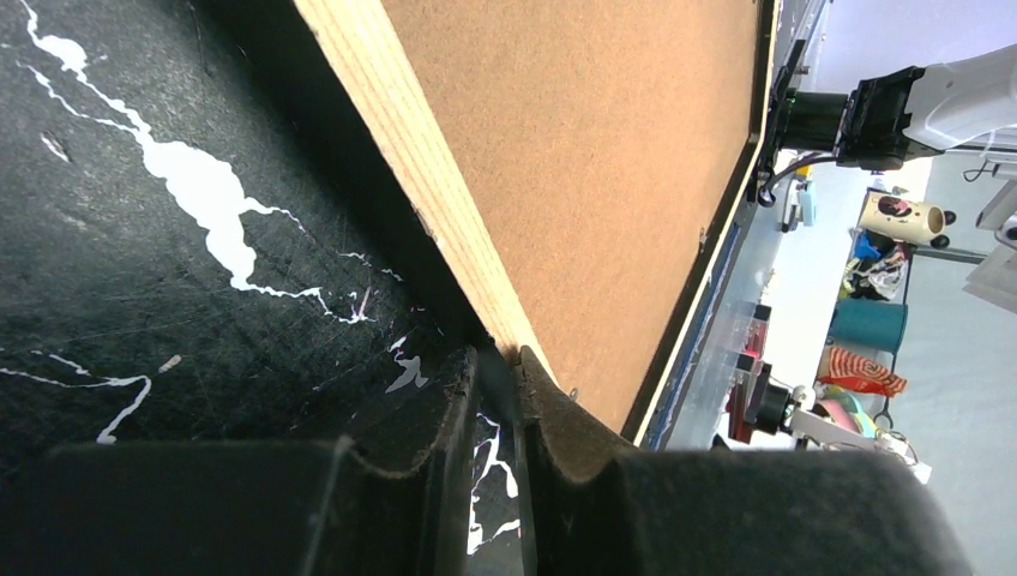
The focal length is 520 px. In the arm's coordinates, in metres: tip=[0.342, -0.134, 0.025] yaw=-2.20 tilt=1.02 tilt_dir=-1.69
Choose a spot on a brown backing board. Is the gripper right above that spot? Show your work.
Brown backing board: pixel (584, 96)
Spot straight below the gripper: (490, 354)
Offset right in the picture ≈ 0.059 m
Offset up in the picture ≈ 0.065 m
Picture right, in the arm's axes = (cos(yaw), sin(yaw)) = (cos(-2.20), sin(-2.20)) = (-0.589, -0.808)
Picture up, in the arm's axes = (-sin(yaw), cos(yaw)) = (0.808, -0.589)
Move = offset right × picture right + offset up × picture up = 0.059 × (-0.589, -0.808) + 0.065 × (0.808, -0.589) = (0.018, -0.086) m
Target = tip + move = (0.342, -0.134) + (0.018, -0.086) = (0.360, -0.220) m
Length of the move = √(0.018² + (-0.086)²) = 0.088 m
Lined up (within 0.02 m)? 0.088 ≥ 0.02, so no
